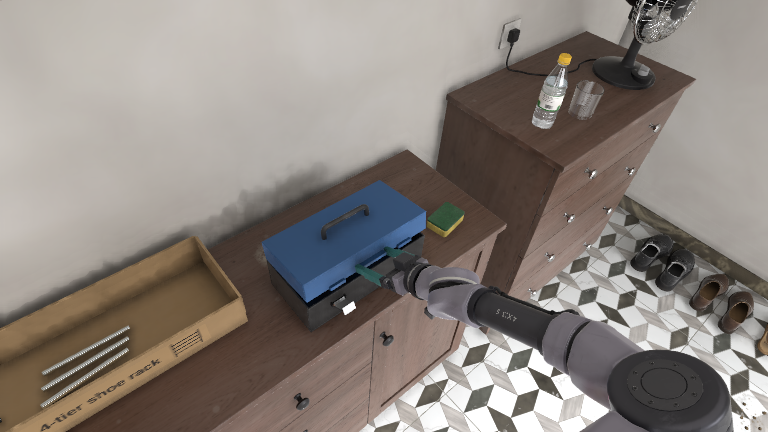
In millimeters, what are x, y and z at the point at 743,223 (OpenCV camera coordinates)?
(1626, 34, 2114)

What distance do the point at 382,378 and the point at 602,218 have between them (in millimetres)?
1240

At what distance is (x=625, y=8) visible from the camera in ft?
6.604

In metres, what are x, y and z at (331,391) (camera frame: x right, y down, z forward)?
(-0.136, 0.456, 1.214)

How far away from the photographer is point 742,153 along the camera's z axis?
6.537 ft

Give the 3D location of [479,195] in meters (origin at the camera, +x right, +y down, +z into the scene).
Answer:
(0.327, -0.070, 1.601)

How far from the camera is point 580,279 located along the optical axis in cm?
219.8

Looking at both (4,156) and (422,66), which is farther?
(422,66)

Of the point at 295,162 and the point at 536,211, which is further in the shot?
the point at 536,211

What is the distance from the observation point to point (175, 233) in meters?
1.113

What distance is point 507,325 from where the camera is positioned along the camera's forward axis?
69.0 cm

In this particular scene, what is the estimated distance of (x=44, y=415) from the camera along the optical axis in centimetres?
81.5

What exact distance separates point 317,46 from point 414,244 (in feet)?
1.681

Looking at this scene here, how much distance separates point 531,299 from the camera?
210.6cm

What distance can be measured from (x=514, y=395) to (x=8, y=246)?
164.2 cm

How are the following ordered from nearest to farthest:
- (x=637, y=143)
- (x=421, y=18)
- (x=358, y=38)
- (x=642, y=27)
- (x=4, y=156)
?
(x=4, y=156) → (x=358, y=38) → (x=421, y=18) → (x=642, y=27) → (x=637, y=143)

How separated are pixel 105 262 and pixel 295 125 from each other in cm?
53.0

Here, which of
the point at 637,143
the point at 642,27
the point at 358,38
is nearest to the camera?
the point at 358,38

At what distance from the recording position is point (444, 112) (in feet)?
5.136

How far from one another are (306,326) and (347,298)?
111mm

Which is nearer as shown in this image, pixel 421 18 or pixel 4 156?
pixel 4 156

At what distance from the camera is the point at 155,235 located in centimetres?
107.8

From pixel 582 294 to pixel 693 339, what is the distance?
1.550 ft
